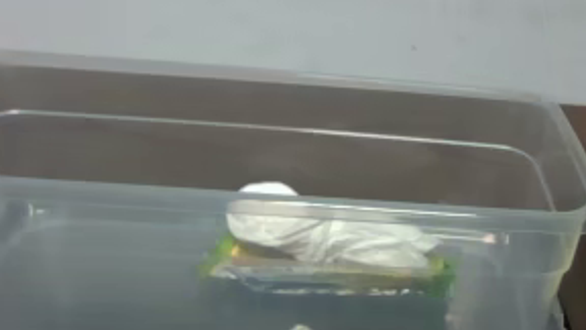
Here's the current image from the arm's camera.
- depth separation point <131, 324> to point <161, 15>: 29.8 centimetres
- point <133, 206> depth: 26.6 centimetres
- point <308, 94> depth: 37.4 centimetres
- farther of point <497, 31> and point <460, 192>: point <497, 31>
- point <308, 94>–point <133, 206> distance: 14.0 centimetres
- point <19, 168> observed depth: 40.6 centimetres
